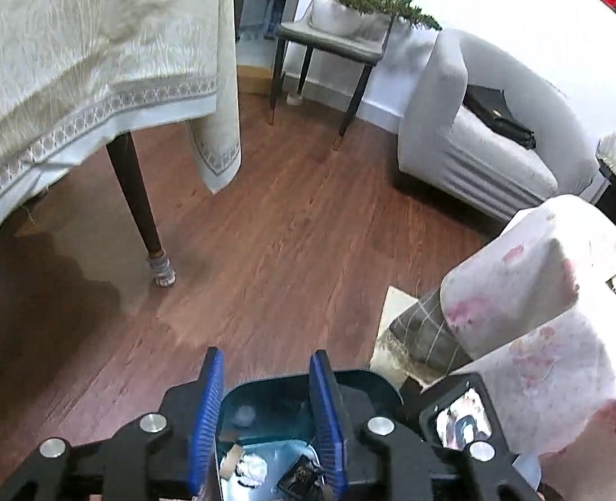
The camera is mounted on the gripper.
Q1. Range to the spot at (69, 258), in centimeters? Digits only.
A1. 68.1

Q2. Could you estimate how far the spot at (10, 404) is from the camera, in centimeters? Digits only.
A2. 41.6

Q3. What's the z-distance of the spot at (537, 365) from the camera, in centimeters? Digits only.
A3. 23.5

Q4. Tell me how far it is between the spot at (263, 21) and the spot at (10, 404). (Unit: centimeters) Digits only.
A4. 338.3

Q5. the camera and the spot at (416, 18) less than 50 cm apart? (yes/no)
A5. No

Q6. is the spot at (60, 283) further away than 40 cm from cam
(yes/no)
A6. Yes

